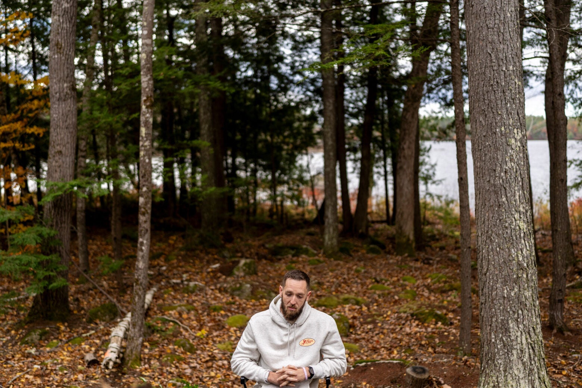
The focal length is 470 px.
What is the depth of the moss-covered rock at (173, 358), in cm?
762.9
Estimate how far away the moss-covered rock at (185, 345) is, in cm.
818.0
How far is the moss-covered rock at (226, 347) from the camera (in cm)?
846.1
